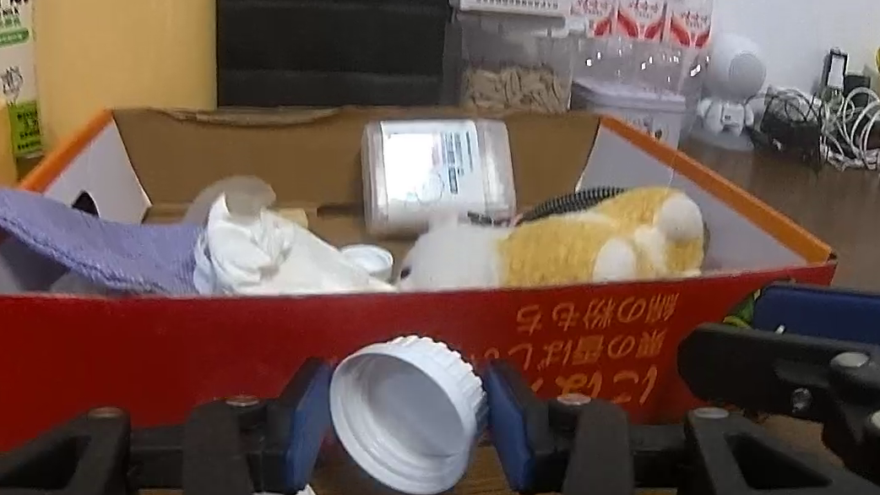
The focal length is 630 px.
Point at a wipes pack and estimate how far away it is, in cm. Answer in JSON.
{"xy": [437, 176], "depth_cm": 35.7}
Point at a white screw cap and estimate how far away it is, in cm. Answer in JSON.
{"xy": [405, 413], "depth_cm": 14.7}
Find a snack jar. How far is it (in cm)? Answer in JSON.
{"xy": [511, 67], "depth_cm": 54.5}
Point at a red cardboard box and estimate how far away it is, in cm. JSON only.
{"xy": [245, 356], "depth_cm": 17.5}
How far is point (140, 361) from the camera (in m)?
0.169
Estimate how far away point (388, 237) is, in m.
0.371
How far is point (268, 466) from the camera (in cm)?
10.1
